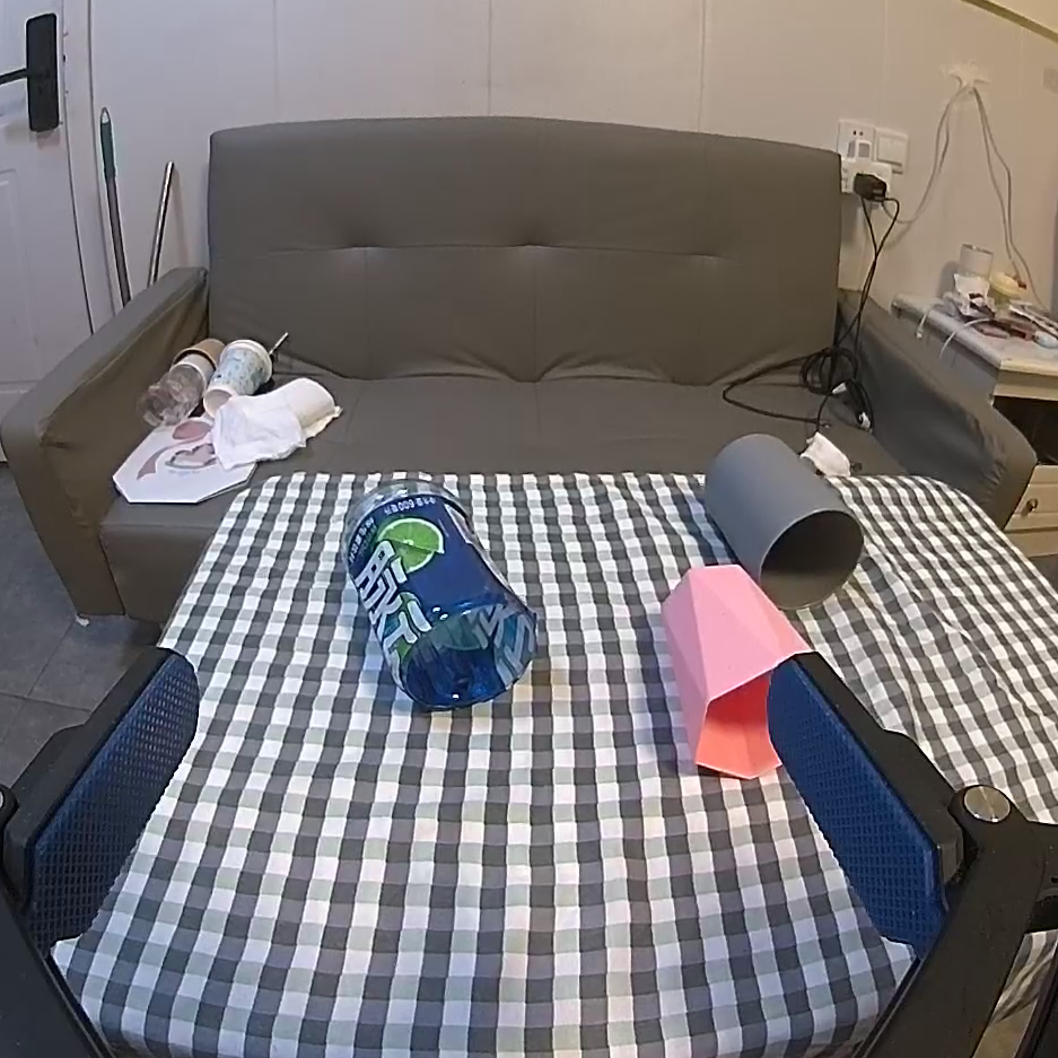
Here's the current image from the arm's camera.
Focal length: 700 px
> Does a push to the right in the image carry the pink faceted cup at (725, 665) away from or toward the blue printed cup at (437, 597)?
Away from.
> Suppose the blue printed cup at (437, 597) gets towed away from the pink faceted cup at (725, 665). Which side of the blue printed cup at (437, 597) is at the front, left or right?
Left.
